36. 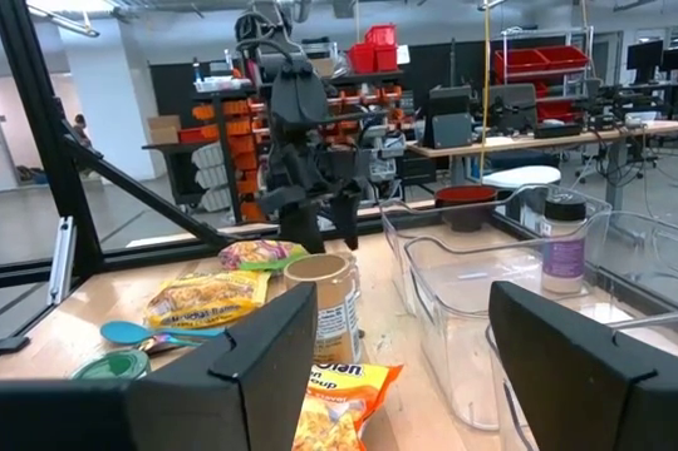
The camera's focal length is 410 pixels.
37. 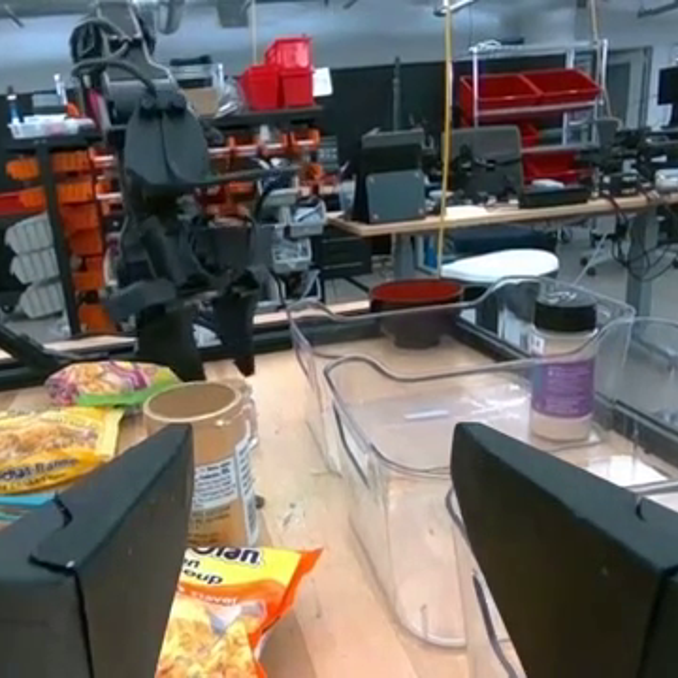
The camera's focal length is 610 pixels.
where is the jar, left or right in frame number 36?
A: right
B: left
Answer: A: right
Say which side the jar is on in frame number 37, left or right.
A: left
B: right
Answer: B: right
